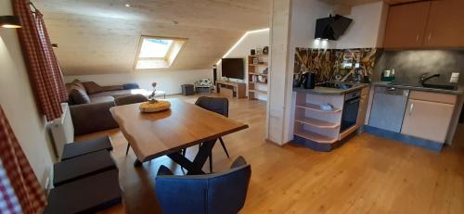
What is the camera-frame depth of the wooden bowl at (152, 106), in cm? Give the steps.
Opposite edges: (139, 109), (170, 103)
Real size parallel to the image plane ≈ 35.8 cm
Apparent size = √((170 - 139)² + (109 - 103)²) = 32 px
Focal length ≈ 200 px
Depth = focal length × real size / apparent size = 200 × 35.8 / 32 = 223.7 cm
